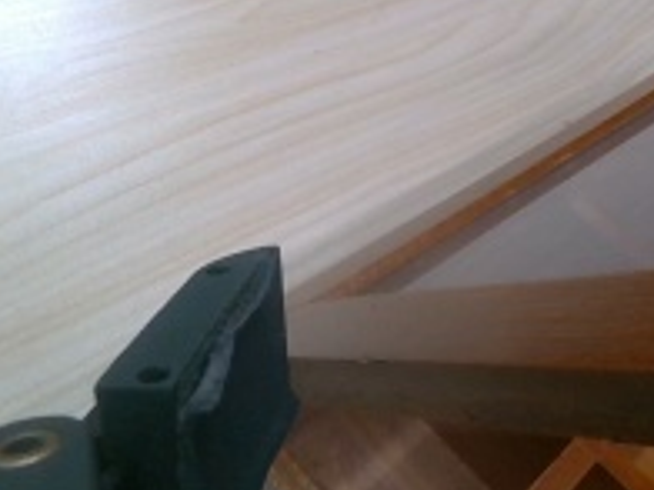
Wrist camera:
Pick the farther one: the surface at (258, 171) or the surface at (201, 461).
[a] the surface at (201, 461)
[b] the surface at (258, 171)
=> b
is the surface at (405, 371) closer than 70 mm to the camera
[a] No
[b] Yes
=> a
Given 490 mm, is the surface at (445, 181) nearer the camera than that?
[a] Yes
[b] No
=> a
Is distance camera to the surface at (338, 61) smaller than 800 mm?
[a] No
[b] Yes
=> b
